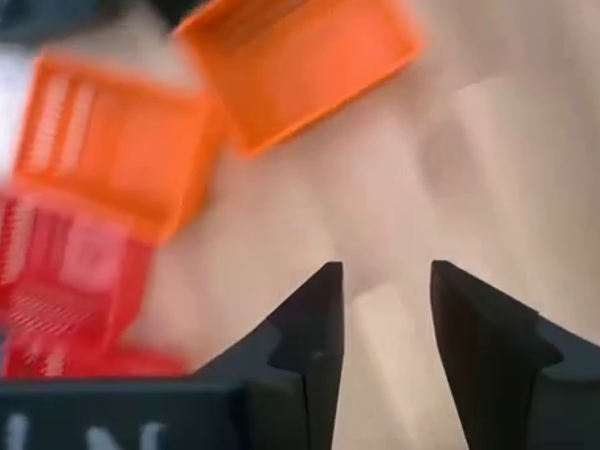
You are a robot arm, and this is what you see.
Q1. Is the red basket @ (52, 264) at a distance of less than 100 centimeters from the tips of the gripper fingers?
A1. Yes.

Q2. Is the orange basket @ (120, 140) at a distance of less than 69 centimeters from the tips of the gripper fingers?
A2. Yes.

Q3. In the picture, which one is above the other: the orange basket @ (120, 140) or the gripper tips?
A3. The orange basket @ (120, 140).

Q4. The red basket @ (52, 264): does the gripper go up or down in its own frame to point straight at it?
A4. Down.

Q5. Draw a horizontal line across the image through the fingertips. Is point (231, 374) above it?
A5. No.

